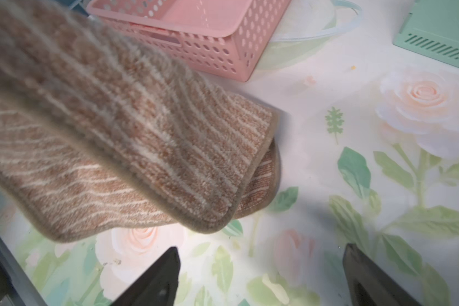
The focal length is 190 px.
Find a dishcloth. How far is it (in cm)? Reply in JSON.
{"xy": [122, 143], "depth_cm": 10.9}
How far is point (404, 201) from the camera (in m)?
0.18
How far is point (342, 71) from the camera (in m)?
0.25
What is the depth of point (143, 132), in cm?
11.7
